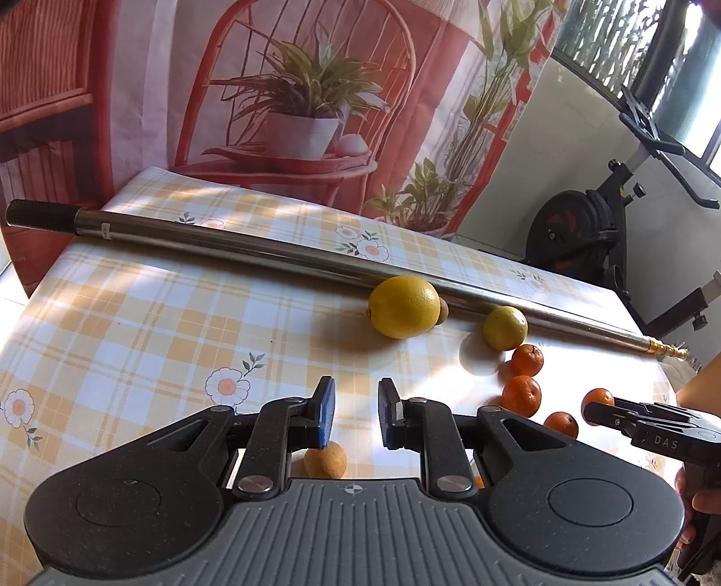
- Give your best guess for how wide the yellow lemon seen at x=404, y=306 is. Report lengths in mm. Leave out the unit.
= 62
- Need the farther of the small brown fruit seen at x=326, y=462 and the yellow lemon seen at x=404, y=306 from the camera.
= yellow lemon
